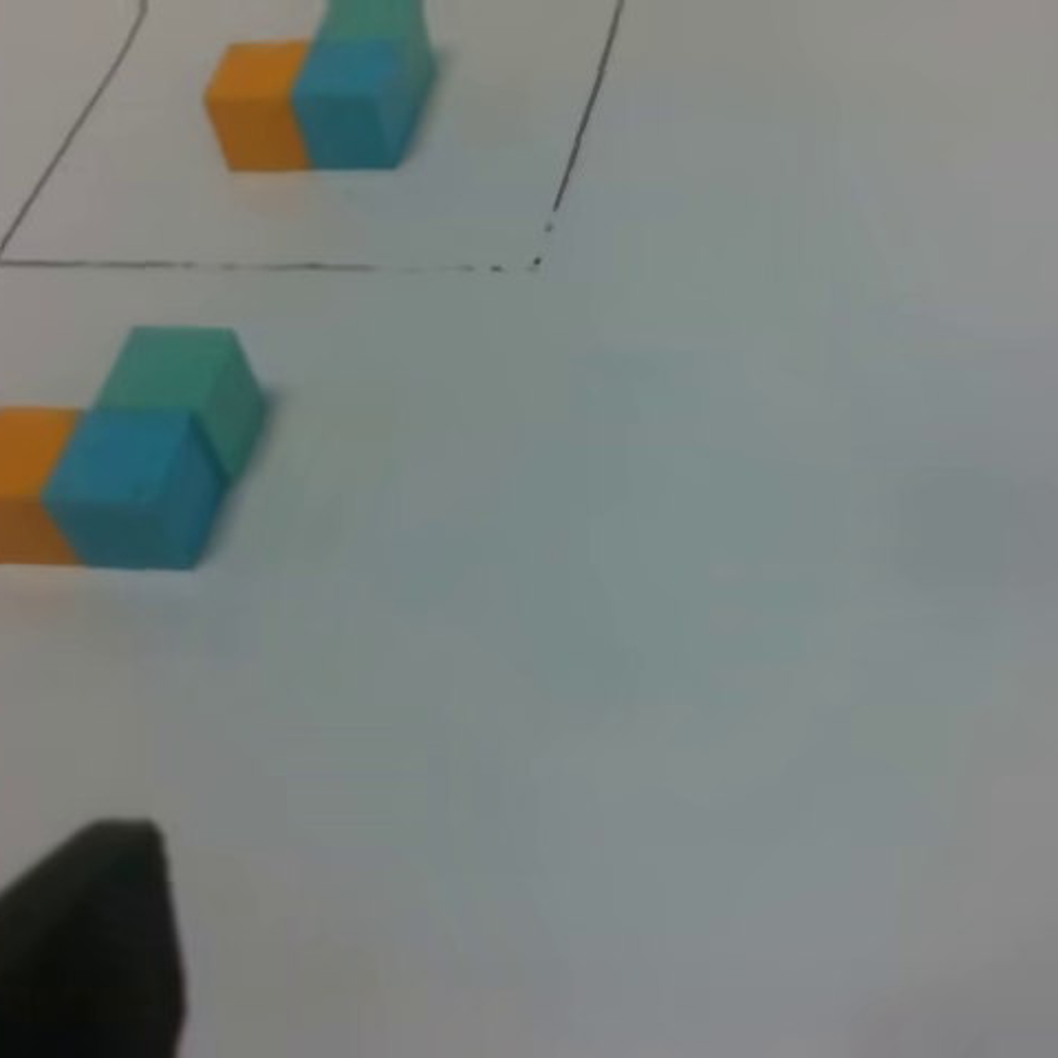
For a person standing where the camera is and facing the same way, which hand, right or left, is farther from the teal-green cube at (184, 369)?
Right.
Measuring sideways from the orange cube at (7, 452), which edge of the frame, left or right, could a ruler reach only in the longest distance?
Right.
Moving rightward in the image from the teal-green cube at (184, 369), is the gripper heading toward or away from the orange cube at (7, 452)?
Away from.
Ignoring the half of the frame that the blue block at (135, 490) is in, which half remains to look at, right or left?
Right.
